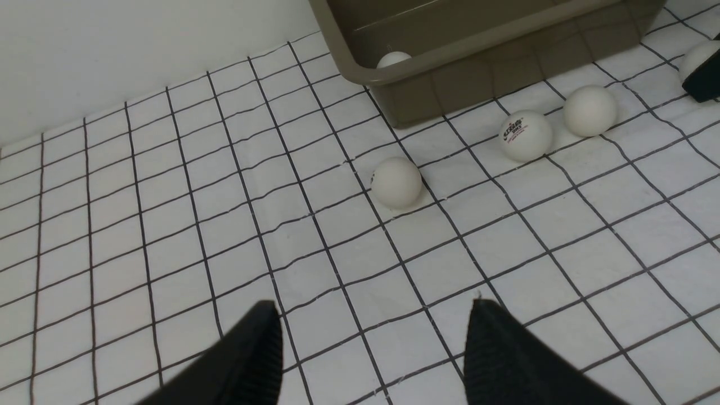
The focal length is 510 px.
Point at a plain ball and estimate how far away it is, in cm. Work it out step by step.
Pixel: (591, 104)
Endpoints: (590, 85), (592, 135)
Size in pixels = sqrt((592 - 590)^2 + (135 - 85)^2) = 50 px
True size: about 3.9 cm
Depth = focal length * true size / size in pixels = 510 * 3.9 / 50 = 39.8 cm
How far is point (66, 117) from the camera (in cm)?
54.6
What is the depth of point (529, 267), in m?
0.358
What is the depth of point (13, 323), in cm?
40.9
